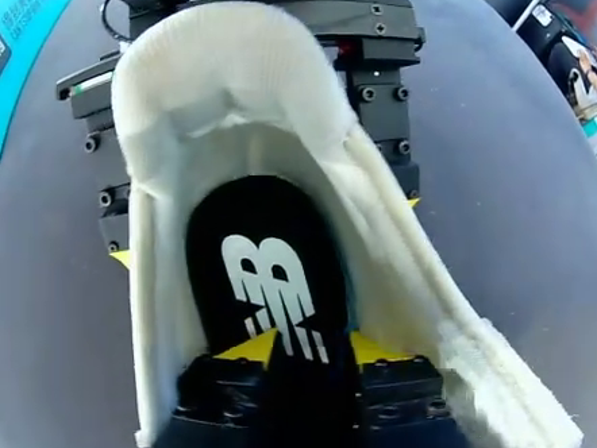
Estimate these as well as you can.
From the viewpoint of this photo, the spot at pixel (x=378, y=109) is 9.2 centimeters away.
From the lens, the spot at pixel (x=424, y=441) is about 4.6 centimeters away.
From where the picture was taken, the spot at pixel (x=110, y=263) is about 14.1 centimeters away.
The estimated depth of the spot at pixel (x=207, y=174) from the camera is 7.9 centimeters.
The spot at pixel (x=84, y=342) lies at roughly 12.6 centimeters from the camera.
